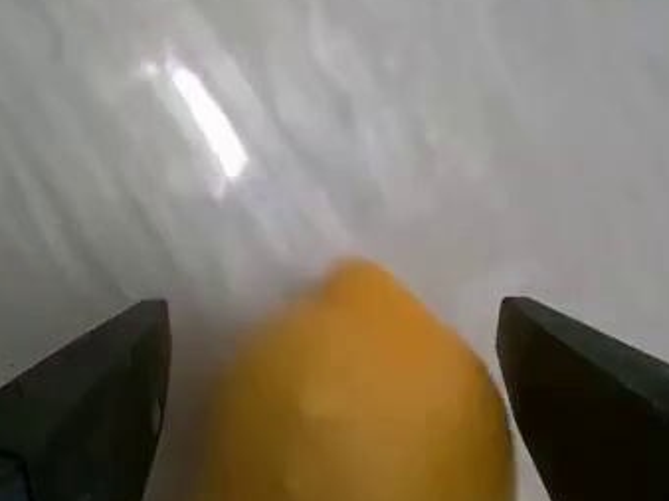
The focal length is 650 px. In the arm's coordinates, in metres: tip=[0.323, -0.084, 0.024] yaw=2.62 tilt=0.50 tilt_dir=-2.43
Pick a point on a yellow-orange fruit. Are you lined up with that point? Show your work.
Yellow-orange fruit: pixel (351, 424)
Spot straight below the gripper: (332, 328)
Gap right in the image ≈ -0.001 m
Gap up in the image ≈ -0.013 m
Image right, in the arm's axes = (cos(yaw), sin(yaw)) = (cos(2.62), sin(2.62)) = (-0.867, 0.498)
Image up, in the arm's axes = (-sin(yaw), cos(yaw)) = (-0.498, -0.867)
Move = gap right · image right + gap up · image up = -0.001 · (-0.867, 0.498) + (-0.013) · (-0.498, -0.867) = (0.007, 0.011) m
Target = tip + move = (0.323, -0.084) + (0.007, 0.011) = (0.330, -0.073) m
Distance to move = √(0.007² + 0.011²) = 0.013 m
Lined up (within 0.02 m)? 0.013 < 0.02, so yes
